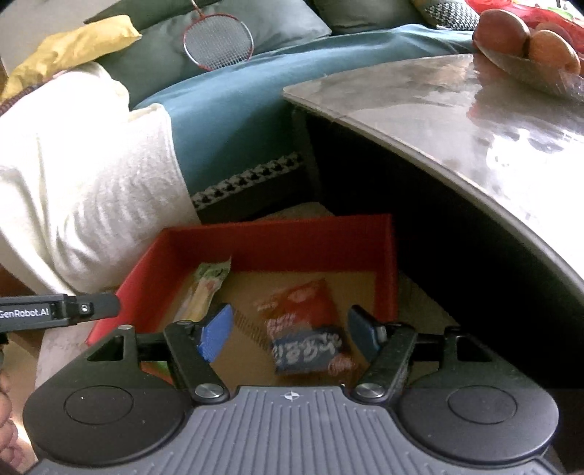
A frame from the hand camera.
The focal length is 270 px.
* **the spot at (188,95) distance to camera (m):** 0.44
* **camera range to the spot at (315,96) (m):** 0.24
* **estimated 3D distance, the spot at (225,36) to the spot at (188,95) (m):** 0.36
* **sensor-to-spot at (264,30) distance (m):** 0.63
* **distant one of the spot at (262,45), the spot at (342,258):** spot at (262,45)
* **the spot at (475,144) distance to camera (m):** 0.13
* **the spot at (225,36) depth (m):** 0.60
